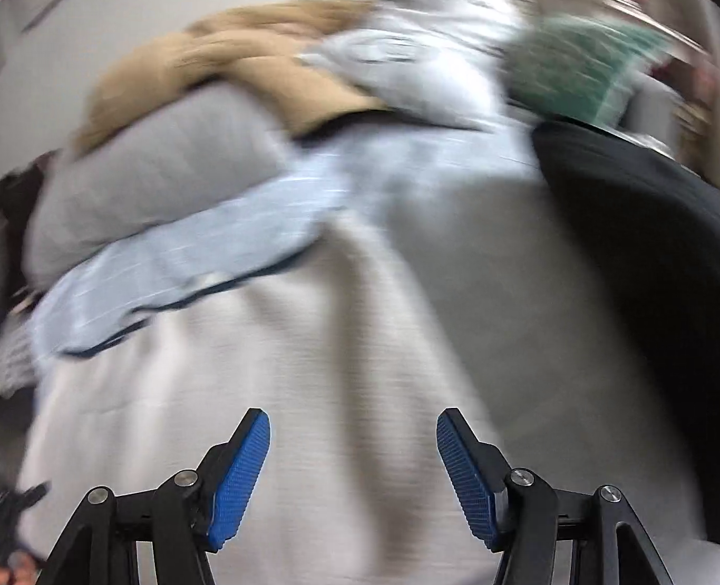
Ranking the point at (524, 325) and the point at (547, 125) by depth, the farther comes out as the point at (547, 125).
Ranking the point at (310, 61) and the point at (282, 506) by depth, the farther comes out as the point at (310, 61).
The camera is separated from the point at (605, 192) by 0.174 metres.
